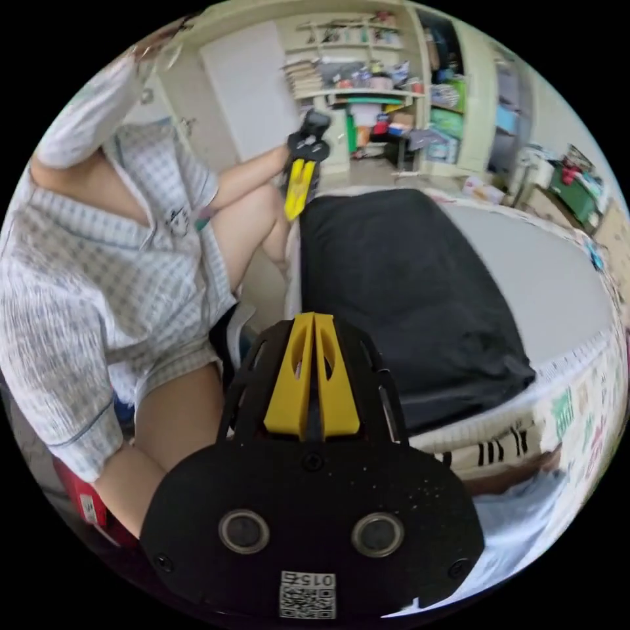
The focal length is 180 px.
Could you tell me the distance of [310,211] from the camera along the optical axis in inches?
21.63

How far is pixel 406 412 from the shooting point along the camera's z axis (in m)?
0.280
